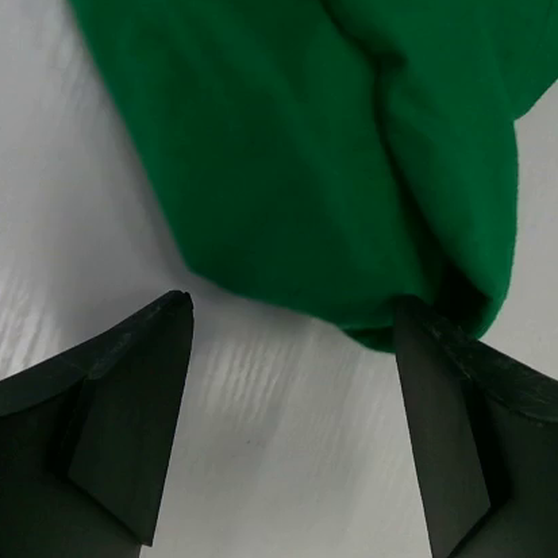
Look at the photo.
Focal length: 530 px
1. Report the distance the cloth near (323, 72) lies ahead of the fingertips along the gripper's heading. (in cm) Answer in JSON.
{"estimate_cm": 5.0}
2. Could you work out how far sideways the hand must move to line up with the cloth (cm)? Answer in JSON. Positive means left.
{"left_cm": -0.9}
